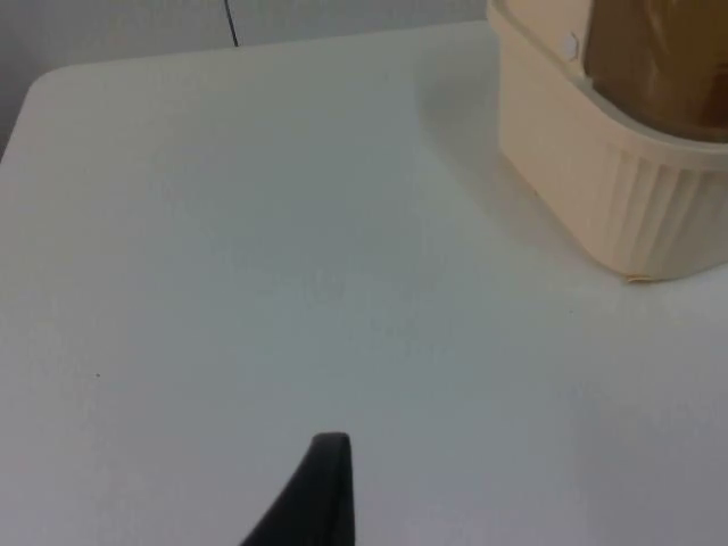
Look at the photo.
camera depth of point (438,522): 15.5 inches
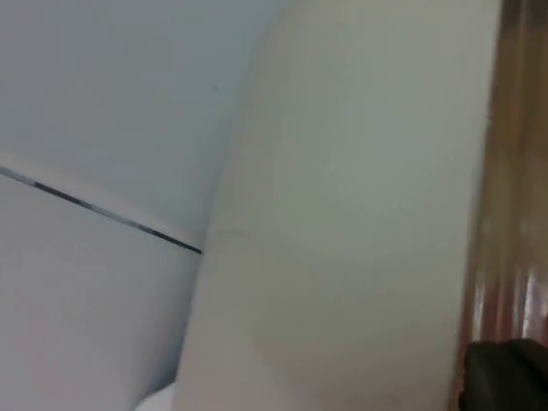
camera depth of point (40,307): 14.5 inches
